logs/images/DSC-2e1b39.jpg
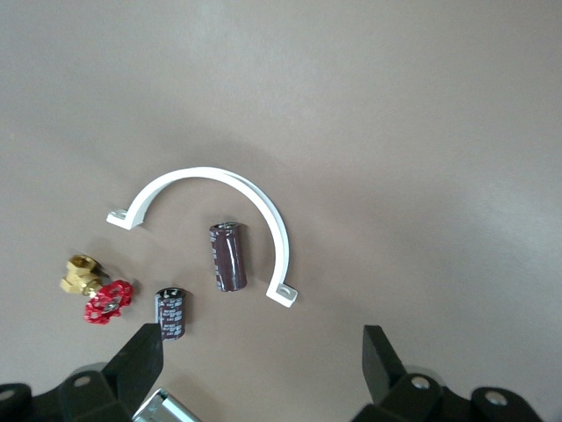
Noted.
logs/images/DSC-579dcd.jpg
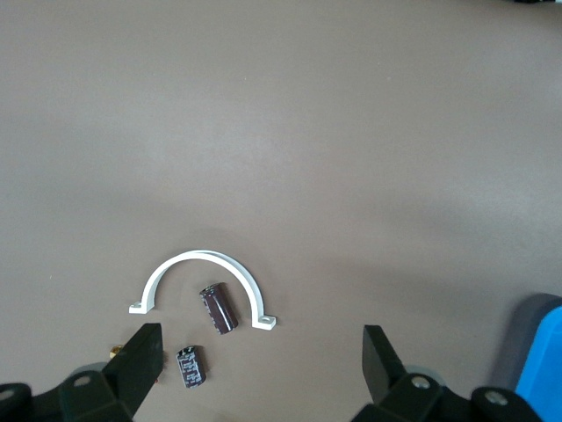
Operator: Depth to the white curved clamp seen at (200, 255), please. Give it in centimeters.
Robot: 44.2 centimeters.
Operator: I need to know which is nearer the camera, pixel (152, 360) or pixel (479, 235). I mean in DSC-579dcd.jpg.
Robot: Pixel (152, 360).
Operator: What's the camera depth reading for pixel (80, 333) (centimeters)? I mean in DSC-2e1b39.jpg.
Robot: 39.8 centimeters.
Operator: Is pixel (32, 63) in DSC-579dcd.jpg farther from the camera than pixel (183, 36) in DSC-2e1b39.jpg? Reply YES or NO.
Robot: YES.
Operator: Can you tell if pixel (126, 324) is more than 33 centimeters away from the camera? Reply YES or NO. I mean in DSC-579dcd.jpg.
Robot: YES.
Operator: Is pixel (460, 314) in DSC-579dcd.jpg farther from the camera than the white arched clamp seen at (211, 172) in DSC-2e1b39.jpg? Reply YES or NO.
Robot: YES.
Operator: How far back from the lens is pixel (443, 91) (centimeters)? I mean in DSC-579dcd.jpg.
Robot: 40.1 centimeters.
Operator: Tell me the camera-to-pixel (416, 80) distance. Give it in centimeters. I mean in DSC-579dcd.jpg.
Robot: 40.4 centimeters.
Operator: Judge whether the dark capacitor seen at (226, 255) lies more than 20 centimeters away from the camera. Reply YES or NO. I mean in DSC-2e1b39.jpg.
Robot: YES.
